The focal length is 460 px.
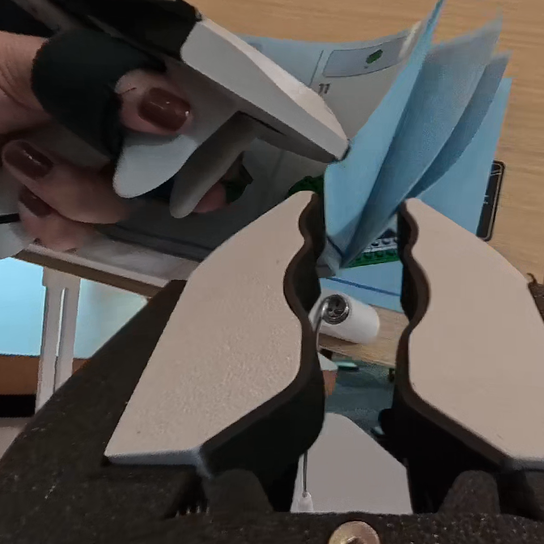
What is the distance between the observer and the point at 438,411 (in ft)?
0.218

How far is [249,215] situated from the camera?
0.203m

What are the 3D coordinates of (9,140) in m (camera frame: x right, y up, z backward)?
(-0.093, 0.050, -0.187)

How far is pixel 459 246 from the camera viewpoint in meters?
0.097

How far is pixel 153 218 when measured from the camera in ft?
0.714

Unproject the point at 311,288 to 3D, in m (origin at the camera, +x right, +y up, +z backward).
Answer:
(0.011, -0.003, -0.108)

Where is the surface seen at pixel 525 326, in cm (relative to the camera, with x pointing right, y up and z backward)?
(4.7, -1.0, -7.7)

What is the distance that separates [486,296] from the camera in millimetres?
84

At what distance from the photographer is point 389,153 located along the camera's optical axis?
0.448 ft

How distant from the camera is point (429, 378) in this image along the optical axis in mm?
71

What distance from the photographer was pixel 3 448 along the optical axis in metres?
0.368

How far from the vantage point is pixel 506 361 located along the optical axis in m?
0.071
